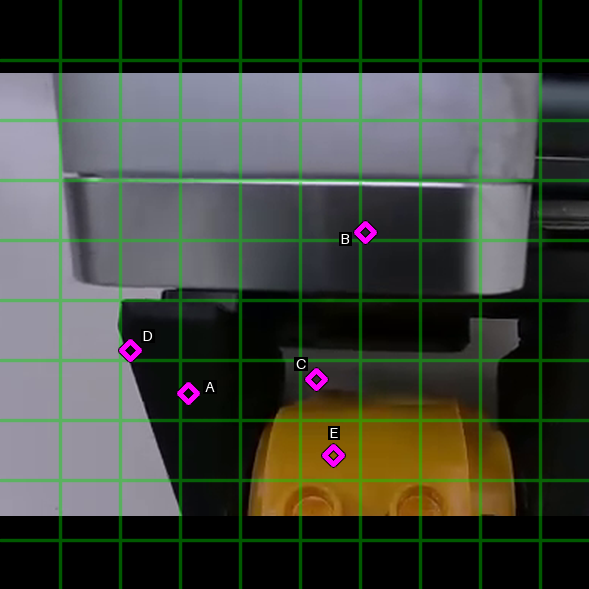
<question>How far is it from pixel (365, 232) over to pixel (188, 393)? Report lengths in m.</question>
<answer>0.064m</answer>
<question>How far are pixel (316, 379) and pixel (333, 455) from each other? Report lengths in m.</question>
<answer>0.080m</answer>
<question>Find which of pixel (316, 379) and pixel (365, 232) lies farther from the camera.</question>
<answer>pixel (316, 379)</answer>
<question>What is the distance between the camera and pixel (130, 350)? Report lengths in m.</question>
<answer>0.114m</answer>
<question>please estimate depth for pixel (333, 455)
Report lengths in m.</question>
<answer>0.095m</answer>
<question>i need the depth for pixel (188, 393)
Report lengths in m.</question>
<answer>0.113m</answer>
